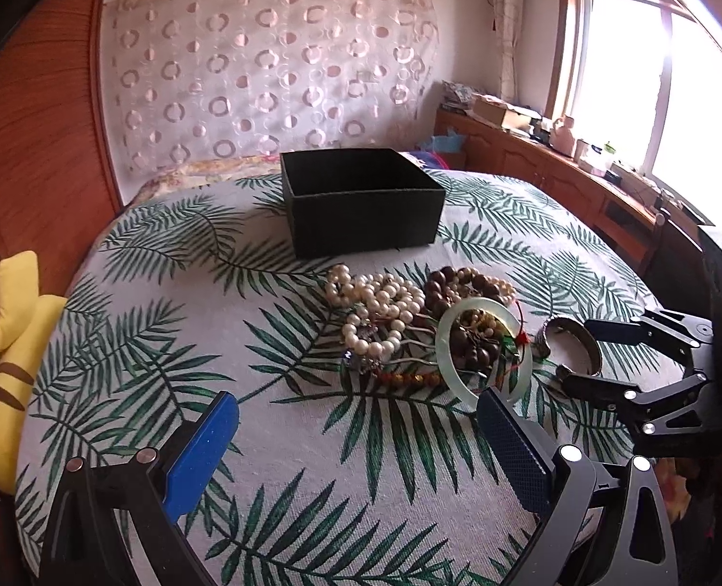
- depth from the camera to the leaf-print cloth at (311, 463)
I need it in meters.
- ~0.12 meters
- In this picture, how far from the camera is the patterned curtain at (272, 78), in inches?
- ~60 inches
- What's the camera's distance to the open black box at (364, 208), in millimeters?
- ~219 millimeters
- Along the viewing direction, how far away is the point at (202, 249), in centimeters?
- ~24 centimeters
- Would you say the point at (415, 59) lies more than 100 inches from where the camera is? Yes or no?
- No
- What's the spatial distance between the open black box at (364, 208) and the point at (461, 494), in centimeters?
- ~20 centimeters
